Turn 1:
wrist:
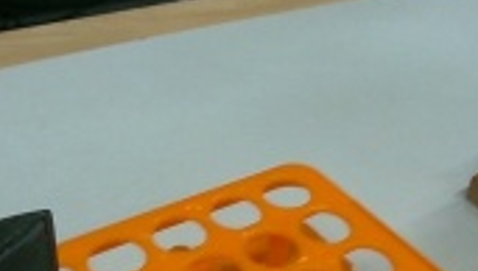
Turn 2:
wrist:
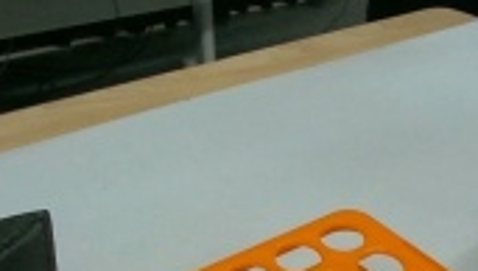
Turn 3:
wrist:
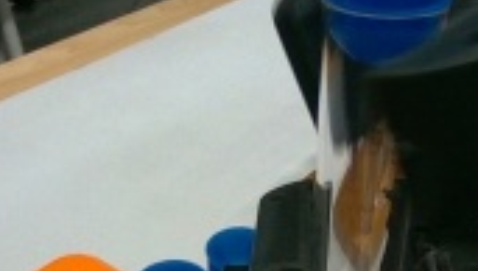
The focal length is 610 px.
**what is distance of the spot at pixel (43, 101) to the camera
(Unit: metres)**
0.459 m

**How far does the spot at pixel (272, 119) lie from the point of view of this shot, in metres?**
0.426 m

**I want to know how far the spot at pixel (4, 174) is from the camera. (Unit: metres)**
0.383 m

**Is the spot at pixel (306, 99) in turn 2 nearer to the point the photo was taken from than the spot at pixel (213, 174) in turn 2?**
no

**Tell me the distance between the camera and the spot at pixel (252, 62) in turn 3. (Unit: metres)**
0.501 m

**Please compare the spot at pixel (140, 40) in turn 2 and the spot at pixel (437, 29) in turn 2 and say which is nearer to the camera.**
the spot at pixel (437, 29) in turn 2

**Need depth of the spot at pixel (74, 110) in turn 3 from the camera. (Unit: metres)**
0.447 m

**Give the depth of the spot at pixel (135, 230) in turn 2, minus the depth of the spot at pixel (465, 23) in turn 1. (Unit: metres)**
-0.178 m

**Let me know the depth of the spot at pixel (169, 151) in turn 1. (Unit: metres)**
0.331 m

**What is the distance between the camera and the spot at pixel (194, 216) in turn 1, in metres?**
0.212 m

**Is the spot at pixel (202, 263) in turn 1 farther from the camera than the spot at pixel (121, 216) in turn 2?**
no

